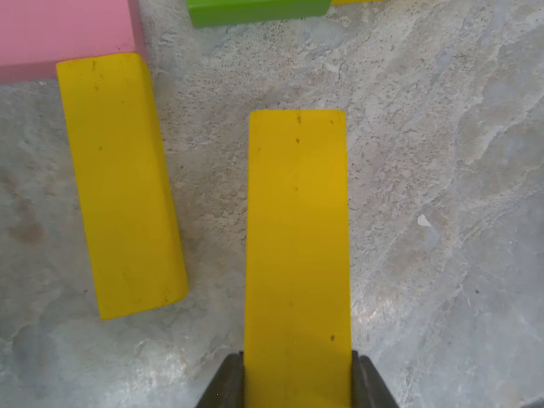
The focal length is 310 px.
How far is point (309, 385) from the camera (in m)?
0.084
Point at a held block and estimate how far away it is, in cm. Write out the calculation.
Location: (298, 233)
Edge pixels: (246, 282), (349, 282)
Span in pixels = 349 − 246 = 103 px
Actual span ≈ 2.9 cm
Depth = focal length × actual span / span in pixels = 310 × 2.9 / 103 = 8.7 cm
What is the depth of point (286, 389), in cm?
8.4
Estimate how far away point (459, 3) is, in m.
0.158
